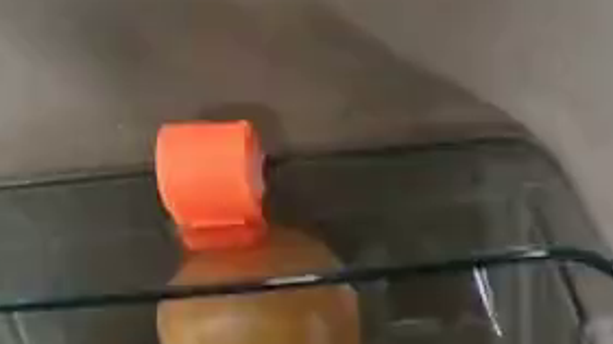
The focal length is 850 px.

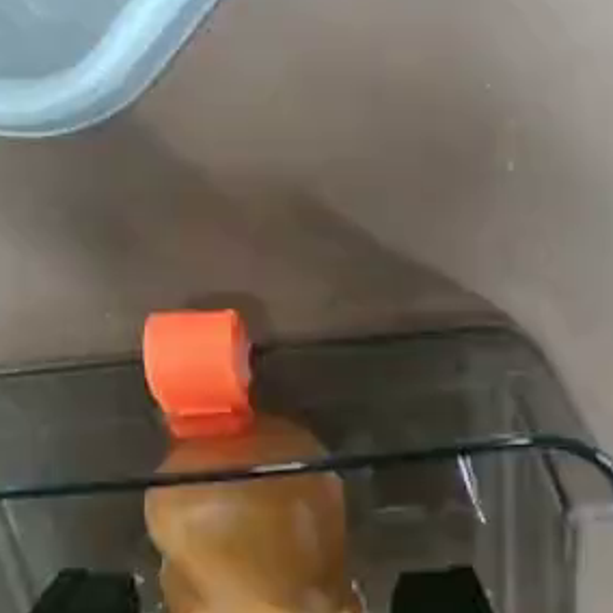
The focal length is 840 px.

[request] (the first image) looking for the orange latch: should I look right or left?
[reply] left
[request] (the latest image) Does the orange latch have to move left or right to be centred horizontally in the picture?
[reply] right
